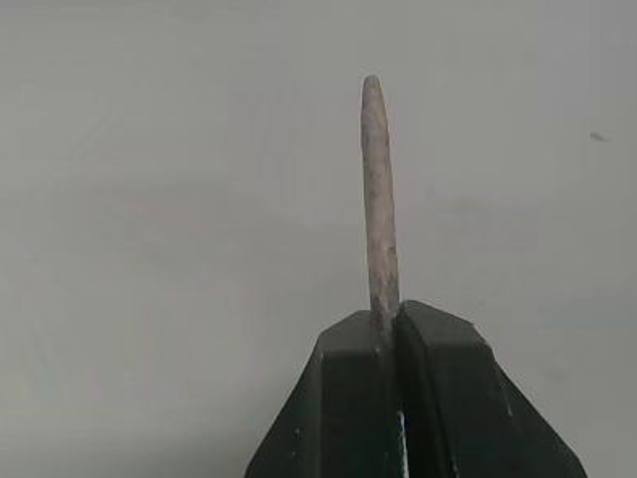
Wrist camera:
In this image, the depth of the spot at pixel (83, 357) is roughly 144 mm.
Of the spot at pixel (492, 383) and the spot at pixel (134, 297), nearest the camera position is the spot at pixel (492, 383).
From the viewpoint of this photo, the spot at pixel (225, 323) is 143 mm away.
